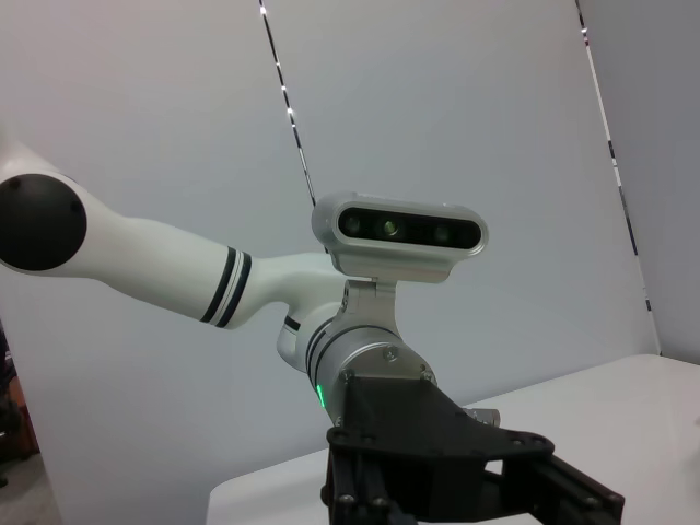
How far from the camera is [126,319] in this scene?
2.656 feet

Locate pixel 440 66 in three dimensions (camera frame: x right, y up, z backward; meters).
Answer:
(0.106, 0.254, -0.852)

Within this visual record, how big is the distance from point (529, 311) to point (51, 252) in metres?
0.643

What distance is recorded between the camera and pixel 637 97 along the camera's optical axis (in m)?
0.807

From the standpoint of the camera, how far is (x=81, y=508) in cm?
81.7

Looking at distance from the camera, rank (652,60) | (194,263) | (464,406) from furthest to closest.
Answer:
1. (464,406)
2. (652,60)
3. (194,263)

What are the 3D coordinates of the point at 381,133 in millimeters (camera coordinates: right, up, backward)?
(30, 167, -849)

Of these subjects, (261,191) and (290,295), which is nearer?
(290,295)

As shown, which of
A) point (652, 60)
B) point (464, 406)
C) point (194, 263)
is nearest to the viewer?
point (194, 263)

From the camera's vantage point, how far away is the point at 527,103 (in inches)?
34.21

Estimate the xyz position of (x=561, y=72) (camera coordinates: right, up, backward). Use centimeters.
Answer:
(26.6, 25.0, -87.2)

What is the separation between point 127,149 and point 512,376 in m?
0.570

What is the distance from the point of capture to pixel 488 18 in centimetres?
85.6

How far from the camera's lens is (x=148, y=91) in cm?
80.3

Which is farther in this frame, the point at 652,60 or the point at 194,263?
the point at 652,60

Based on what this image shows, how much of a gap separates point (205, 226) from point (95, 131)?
168 millimetres

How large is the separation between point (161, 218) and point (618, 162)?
1.956ft

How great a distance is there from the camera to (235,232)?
2.735ft

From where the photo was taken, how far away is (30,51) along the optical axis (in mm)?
779

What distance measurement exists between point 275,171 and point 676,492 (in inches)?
21.93

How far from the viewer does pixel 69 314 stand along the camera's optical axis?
80.0 centimetres

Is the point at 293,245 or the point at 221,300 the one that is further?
the point at 293,245

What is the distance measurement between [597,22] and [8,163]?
72.0 centimetres
